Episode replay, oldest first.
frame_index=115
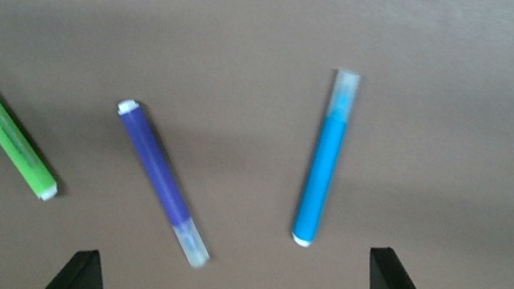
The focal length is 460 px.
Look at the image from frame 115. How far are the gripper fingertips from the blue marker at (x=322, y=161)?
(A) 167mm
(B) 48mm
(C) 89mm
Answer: (A)
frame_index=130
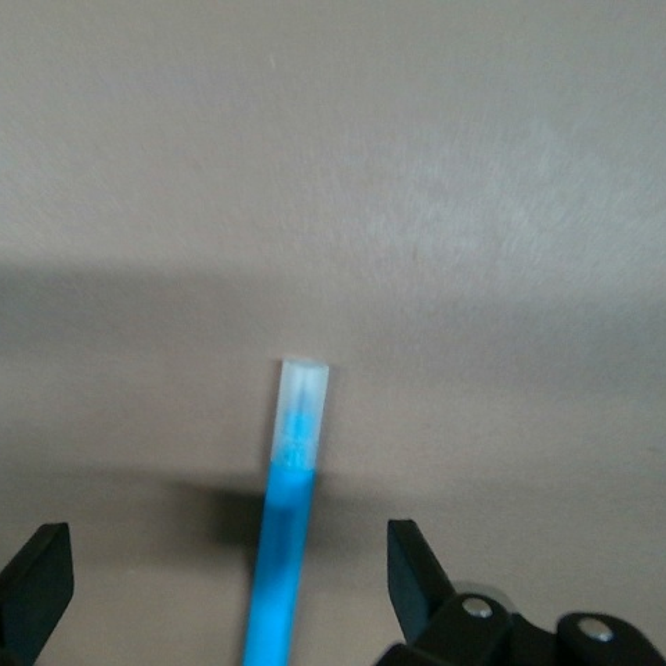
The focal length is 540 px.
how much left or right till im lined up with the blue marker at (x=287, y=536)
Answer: 18mm to the right
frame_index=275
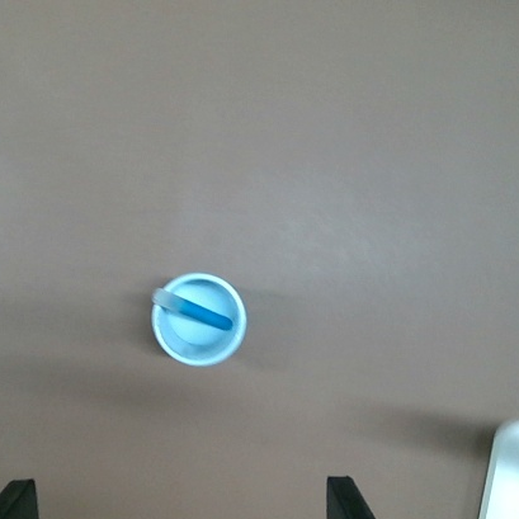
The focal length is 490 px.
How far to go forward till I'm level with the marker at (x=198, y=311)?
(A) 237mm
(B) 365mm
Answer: (B)
